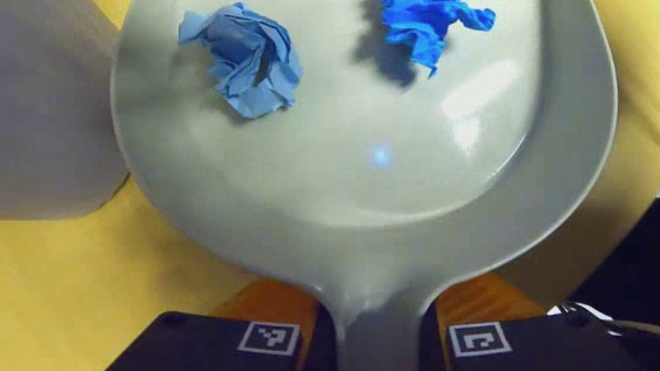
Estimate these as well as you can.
1. Taking the dustpan at pixel (364,152) as the closer one, how much farther is the spot at (581,262)? Round it. Reply in plain English.
Looks like 10cm.
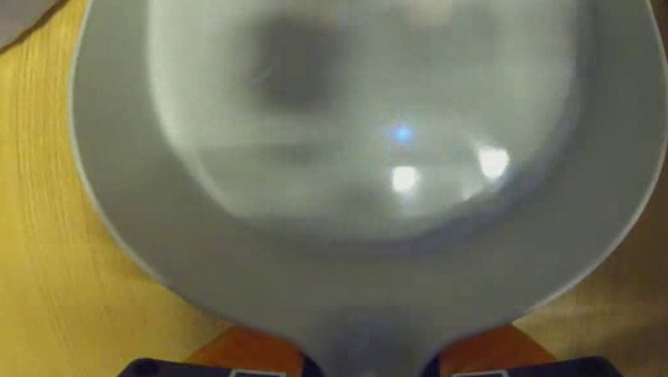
2. Taking the spot at (254,325) as the closer one, how much farther is the dustpan at pixel (370,92)? Round it. Reply in plain English.
Looks like 4cm.
